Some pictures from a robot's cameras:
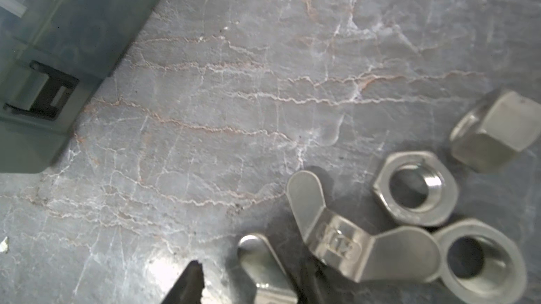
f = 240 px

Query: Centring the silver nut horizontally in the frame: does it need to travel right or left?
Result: left
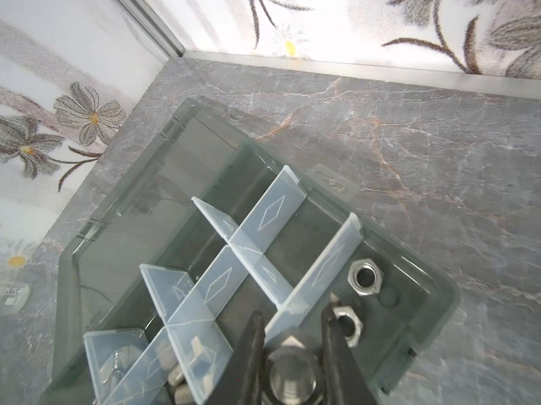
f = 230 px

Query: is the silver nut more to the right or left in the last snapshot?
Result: right
